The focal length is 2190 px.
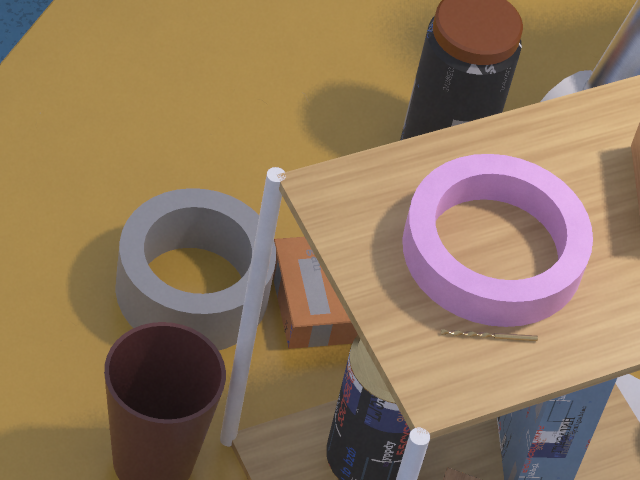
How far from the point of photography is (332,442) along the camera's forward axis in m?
1.465

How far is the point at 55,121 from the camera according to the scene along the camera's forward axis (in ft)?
5.412

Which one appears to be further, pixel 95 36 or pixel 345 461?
pixel 95 36

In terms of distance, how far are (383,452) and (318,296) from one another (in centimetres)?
16.0

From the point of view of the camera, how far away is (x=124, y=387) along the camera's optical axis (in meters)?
1.442

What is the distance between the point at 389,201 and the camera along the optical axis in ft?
4.169

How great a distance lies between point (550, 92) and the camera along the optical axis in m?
1.569

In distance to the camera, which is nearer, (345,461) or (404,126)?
(345,461)

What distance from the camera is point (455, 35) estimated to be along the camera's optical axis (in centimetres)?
154.9

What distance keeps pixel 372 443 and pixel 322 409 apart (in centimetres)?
9.8

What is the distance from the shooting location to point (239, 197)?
1628mm

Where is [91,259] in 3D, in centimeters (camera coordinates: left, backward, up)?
(16.4, -157.6, -1.4)

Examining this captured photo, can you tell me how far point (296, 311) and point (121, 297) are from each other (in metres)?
0.124

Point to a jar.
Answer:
[464,65]

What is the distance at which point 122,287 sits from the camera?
5.028 ft

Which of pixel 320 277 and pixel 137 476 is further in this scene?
pixel 320 277

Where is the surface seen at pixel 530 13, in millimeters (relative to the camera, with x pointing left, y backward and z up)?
(-171, -1784, 184)
